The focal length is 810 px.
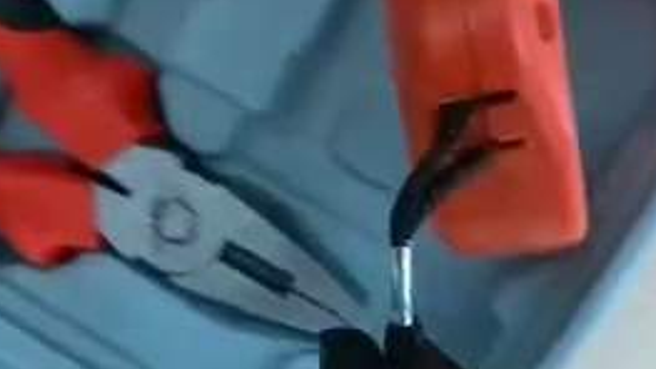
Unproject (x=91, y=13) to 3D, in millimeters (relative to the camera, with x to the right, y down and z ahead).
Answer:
(-45, -32, 154)

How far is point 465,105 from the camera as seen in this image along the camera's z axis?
10.4 centimetres

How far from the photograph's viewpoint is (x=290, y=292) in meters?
0.151

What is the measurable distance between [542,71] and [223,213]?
0.228 ft

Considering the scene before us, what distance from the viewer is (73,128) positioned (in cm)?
15.1

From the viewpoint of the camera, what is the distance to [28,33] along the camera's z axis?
15.2 cm

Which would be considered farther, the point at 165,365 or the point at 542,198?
the point at 165,365

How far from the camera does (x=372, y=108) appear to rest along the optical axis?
0.152 metres

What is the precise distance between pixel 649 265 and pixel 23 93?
0.407 feet

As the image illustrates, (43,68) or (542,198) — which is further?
(43,68)

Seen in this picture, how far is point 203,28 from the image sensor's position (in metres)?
0.151

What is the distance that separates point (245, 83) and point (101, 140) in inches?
1.14

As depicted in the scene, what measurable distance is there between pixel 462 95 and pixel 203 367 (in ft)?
0.263

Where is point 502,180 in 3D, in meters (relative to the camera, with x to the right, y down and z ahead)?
(0.023, 0.000, 0.109)

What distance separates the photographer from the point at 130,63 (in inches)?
6.08

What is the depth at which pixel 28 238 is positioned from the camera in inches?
6.10

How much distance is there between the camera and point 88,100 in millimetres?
150

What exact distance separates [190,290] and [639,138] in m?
0.086

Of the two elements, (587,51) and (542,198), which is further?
(587,51)

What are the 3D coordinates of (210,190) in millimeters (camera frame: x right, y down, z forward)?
(-22, 1, 151)

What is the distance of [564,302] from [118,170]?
85mm
